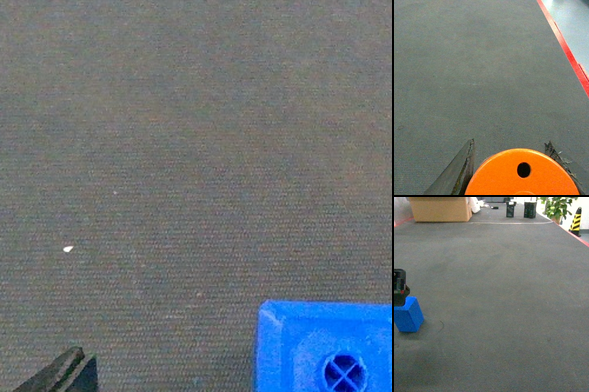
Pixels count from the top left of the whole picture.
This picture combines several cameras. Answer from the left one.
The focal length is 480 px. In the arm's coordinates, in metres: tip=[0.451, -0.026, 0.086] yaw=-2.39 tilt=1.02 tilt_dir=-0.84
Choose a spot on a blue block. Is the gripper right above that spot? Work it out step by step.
Blue block: pixel (338, 385)
Spot straight below the gripper: (285, 383)
Gap right in the picture ≈ 0.014 m
Gap up in the picture ≈ -0.001 m
Picture right, in the arm's axes = (cos(yaw), sin(yaw)) = (cos(-2.39), sin(-2.39)) = (-0.731, -0.683)
Picture up, in the arm's axes = (-sin(yaw), cos(yaw)) = (0.683, -0.731)
Move = gap right × picture right + gap up × picture up = 0.014 × (-0.731, -0.683) + (-0.001) × (0.683, -0.731) = (-0.011, -0.009) m
Goal = tip + move = (0.451, -0.026) + (-0.011, -0.009) = (0.440, -0.035) m
Length of the move = √((-0.011)² + (-0.009)²) = 0.014 m
Lined up (within 0.02 m)? 0.014 < 0.02, so yes
